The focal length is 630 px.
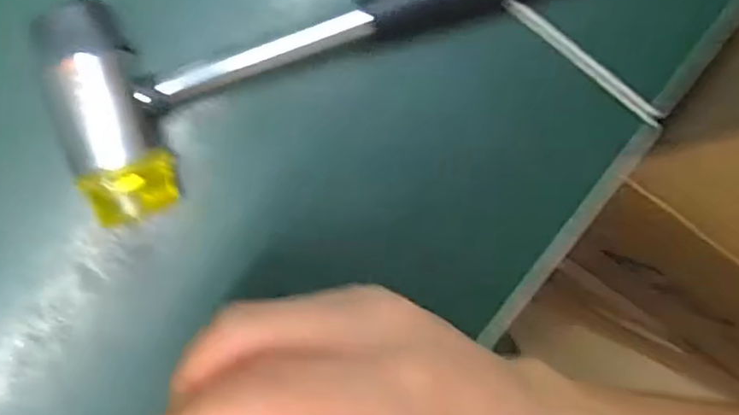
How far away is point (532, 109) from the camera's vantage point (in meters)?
0.276

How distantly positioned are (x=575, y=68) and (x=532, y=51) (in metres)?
0.019

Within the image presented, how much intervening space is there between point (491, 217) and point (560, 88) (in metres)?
0.059

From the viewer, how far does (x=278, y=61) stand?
0.764ft

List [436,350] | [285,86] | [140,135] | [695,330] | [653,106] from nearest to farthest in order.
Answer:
[436,350] → [140,135] → [285,86] → [653,106] → [695,330]

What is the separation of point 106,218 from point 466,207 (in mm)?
149

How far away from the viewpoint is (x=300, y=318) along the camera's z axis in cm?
20.0

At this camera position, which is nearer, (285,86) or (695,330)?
(285,86)

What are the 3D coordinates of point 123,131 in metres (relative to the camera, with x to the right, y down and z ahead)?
(-0.088, -0.027, 0.211)

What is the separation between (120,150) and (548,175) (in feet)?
0.567

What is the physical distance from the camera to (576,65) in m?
0.270

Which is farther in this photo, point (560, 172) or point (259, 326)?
point (560, 172)

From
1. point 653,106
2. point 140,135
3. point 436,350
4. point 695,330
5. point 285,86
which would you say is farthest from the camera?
point 695,330

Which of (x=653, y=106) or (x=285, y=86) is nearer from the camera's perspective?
(x=285, y=86)

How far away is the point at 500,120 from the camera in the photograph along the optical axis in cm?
27.4

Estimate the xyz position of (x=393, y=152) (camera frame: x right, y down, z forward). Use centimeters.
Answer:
(0.8, -2.4, 27.4)

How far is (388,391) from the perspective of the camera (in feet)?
0.588

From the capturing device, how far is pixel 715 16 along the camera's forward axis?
28.7cm

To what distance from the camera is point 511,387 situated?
0.763 ft

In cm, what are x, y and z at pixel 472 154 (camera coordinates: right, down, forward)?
(4.0, -2.2, 27.6)

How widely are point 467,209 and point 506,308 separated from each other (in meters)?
0.043

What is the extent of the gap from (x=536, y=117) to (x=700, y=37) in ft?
0.239

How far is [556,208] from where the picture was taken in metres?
0.280
